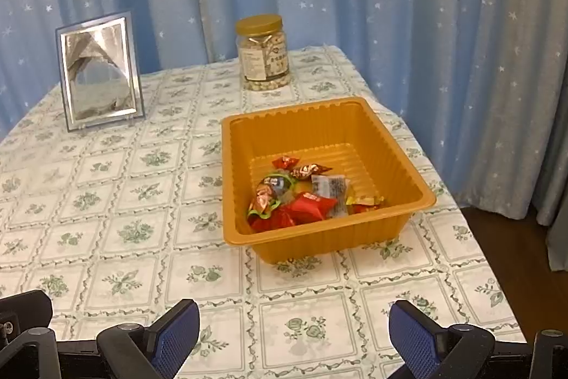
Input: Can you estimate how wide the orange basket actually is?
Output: 212 mm.
